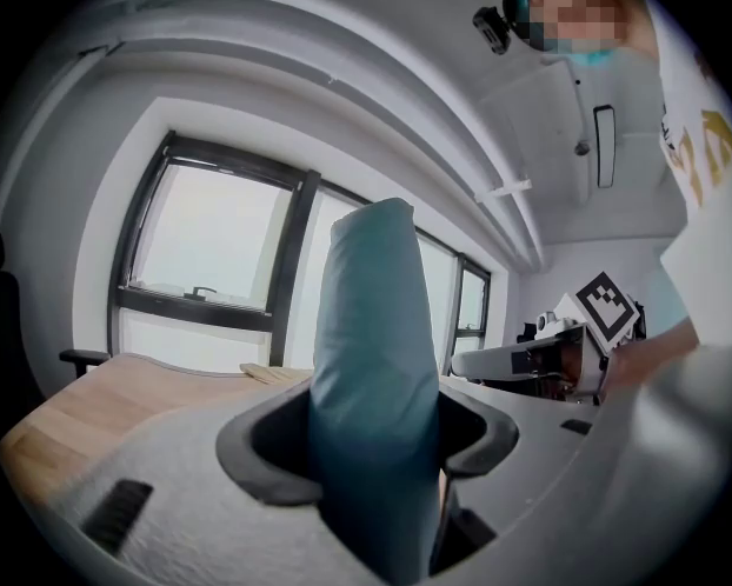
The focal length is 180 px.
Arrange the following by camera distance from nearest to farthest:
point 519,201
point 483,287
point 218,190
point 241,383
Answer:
point 241,383 < point 218,190 < point 519,201 < point 483,287

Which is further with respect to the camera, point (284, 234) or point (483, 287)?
point (483, 287)

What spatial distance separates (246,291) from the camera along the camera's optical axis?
0.862m

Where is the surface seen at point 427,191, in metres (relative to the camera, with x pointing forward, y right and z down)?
(1.113, 0.435, -0.720)

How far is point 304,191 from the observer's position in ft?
3.000

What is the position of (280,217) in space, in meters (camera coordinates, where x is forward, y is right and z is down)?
(0.930, -0.497, -0.440)

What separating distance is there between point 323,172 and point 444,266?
149.8 cm

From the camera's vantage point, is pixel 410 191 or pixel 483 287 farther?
pixel 483 287

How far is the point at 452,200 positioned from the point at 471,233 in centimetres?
38.5

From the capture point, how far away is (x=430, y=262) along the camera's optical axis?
168.5cm

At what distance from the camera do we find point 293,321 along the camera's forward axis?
990mm

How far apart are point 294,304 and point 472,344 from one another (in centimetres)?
243.6

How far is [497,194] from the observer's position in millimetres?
1043

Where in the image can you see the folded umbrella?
(374,380)

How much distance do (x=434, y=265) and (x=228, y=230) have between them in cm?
172.2

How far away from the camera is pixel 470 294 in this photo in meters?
2.155

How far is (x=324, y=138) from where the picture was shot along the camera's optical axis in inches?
27.33

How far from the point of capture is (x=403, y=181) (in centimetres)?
97.7
